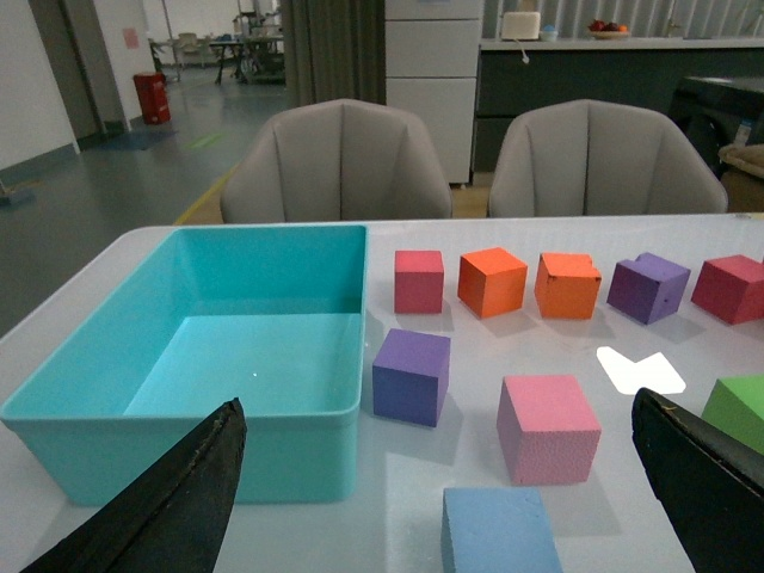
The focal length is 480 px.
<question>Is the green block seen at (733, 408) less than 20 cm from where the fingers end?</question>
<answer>no</answer>
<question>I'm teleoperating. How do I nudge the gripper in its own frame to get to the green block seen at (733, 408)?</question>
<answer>26.8 cm right, then 19.5 cm down, then 19.8 cm forward</answer>
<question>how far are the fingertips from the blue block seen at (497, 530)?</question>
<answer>21.7 cm</answer>
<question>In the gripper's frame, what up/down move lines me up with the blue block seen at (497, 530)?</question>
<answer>18.8 cm down</answer>
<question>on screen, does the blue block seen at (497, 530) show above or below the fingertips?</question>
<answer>below</answer>
